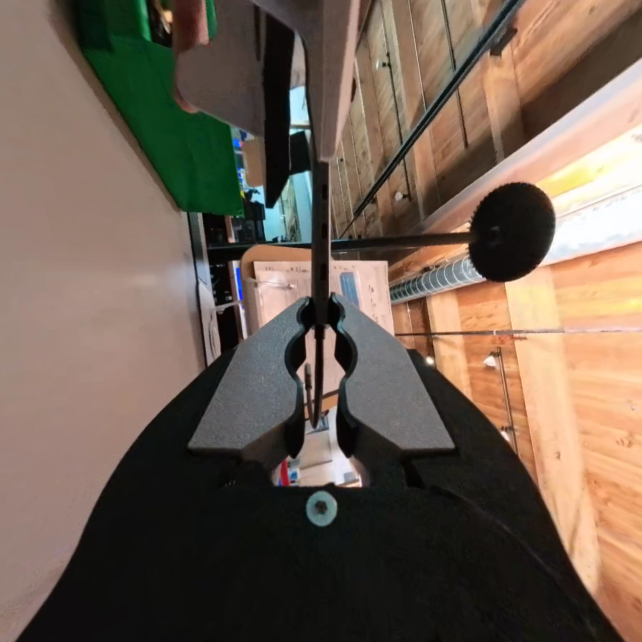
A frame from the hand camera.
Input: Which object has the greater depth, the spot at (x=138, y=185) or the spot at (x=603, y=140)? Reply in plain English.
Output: The spot at (x=603, y=140) is more distant.
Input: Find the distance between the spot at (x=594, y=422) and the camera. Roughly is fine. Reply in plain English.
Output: The camera is 2.3 m from the spot at (x=594, y=422).
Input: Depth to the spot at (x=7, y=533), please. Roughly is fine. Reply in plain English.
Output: The camera is 0.1 m from the spot at (x=7, y=533).
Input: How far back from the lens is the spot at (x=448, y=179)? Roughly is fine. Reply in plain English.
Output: I'd say 3.6 m.
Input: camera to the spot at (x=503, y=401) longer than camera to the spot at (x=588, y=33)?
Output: yep
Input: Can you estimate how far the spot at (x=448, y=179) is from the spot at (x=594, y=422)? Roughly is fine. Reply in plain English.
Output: Somewhere around 3.1 m.
